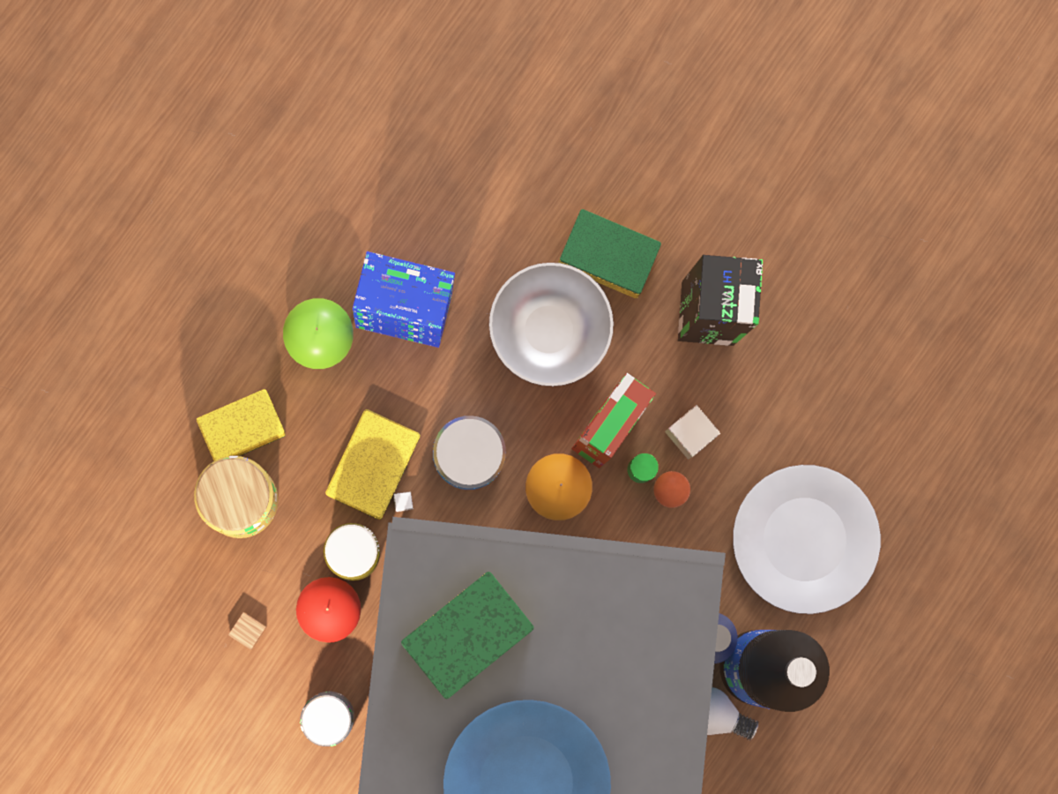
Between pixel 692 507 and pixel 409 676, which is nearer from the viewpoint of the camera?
pixel 409 676

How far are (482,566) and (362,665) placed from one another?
0.548 meters

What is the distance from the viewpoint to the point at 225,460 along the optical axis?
8.450 ft

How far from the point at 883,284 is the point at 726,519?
13.47 inches

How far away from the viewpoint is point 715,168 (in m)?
2.773

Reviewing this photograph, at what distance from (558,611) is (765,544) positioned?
596 mm

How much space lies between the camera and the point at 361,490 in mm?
2686

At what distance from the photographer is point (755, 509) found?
8.926ft

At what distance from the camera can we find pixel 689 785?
2.176 meters

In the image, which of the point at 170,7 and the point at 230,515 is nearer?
the point at 230,515

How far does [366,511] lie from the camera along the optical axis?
268.4 cm

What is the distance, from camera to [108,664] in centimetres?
267.5

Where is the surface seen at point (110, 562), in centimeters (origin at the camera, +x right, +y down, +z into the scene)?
(-48.8, 19.3, 268.7)

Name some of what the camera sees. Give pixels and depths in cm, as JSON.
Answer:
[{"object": "jar", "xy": [352, 551], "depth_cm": 259.5}, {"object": "sponge", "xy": [241, 426], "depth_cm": 267.4}]

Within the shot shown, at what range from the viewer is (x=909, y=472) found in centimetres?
274.8

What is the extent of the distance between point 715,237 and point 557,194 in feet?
0.644

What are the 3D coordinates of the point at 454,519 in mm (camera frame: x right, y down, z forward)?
(-88, 144, 2713)

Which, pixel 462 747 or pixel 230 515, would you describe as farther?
pixel 230 515
